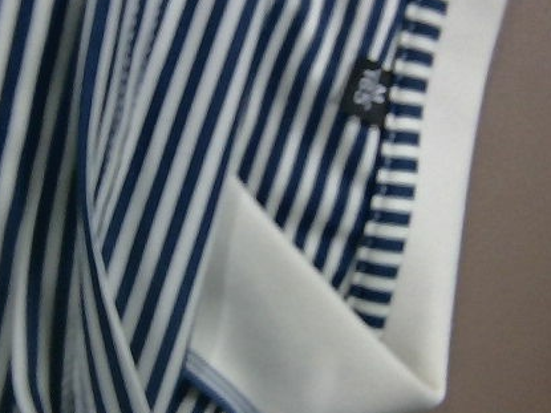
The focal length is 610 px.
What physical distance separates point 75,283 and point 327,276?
0.062 metres

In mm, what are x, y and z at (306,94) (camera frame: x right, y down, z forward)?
(7, -27, 151)

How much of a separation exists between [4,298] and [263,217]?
0.198ft

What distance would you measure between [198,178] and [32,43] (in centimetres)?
4.5

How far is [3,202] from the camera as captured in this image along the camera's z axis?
0.406ft

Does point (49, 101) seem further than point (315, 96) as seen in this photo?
No

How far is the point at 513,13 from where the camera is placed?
17.5 cm

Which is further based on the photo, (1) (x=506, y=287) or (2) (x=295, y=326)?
(1) (x=506, y=287)

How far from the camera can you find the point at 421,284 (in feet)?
0.530

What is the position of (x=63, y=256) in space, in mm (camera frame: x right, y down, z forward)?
(-47, 11, 132)

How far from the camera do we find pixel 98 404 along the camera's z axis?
5.11 inches

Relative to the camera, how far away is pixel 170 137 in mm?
134

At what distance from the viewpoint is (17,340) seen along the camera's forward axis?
129 mm

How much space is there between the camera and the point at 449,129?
16.4cm

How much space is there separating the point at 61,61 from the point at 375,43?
7.5 centimetres

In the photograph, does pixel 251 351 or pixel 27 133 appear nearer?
pixel 27 133

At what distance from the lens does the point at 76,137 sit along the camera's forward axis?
128 mm

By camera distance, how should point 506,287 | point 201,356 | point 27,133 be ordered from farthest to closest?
point 506,287
point 201,356
point 27,133

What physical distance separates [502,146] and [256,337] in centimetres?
8.8

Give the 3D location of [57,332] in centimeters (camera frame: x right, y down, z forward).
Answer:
(-4.8, 2.8, 13.3)

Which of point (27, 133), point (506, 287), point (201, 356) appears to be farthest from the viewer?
point (506, 287)

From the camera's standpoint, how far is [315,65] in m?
0.150

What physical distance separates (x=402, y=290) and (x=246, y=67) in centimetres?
6.9
